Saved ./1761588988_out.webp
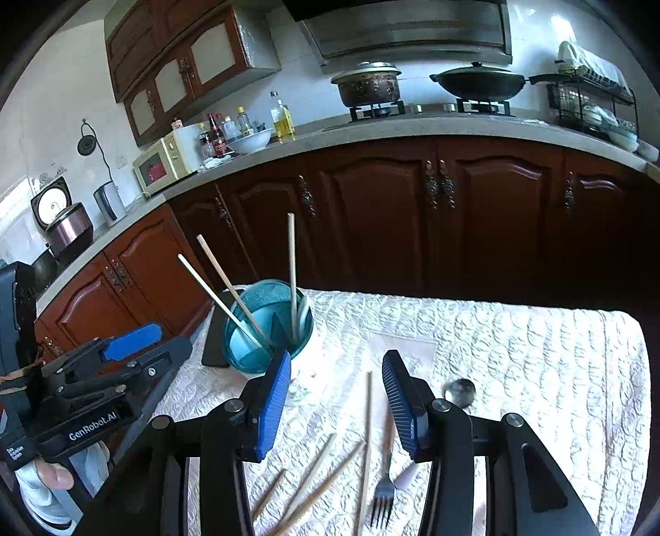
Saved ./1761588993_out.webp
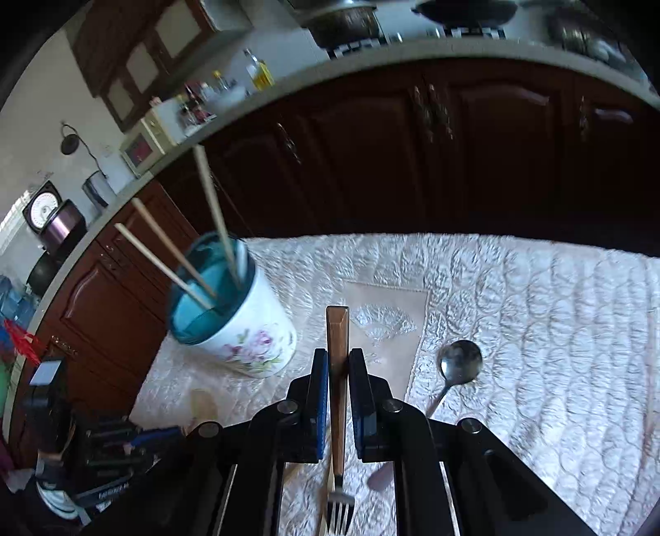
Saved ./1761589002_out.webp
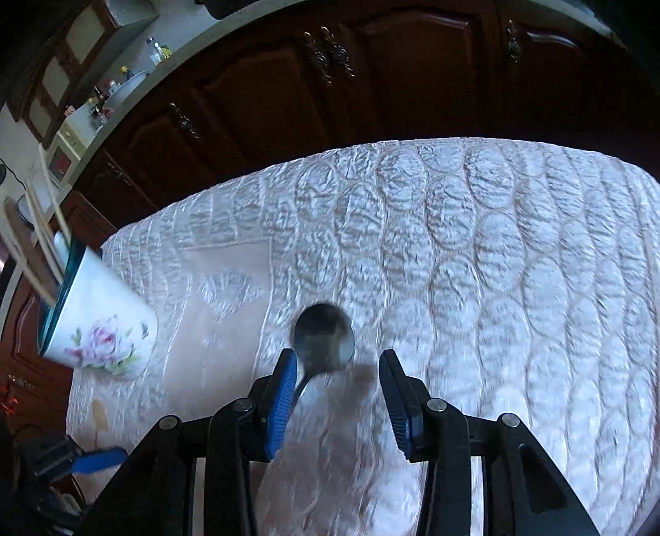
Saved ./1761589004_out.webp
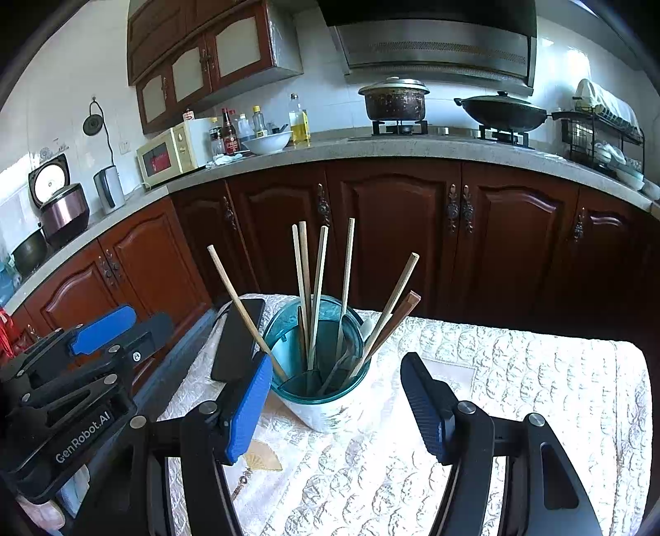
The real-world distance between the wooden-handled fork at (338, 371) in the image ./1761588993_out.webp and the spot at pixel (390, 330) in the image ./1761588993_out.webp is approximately 0.16 meters.
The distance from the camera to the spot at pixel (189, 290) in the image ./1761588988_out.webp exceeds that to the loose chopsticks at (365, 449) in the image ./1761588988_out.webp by 0.95 meters.
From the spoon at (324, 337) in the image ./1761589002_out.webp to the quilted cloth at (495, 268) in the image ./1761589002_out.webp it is 0.10 meters.
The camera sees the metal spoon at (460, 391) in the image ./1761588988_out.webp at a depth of 0.28 meters.
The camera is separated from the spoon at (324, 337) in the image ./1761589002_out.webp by 0.14 meters.
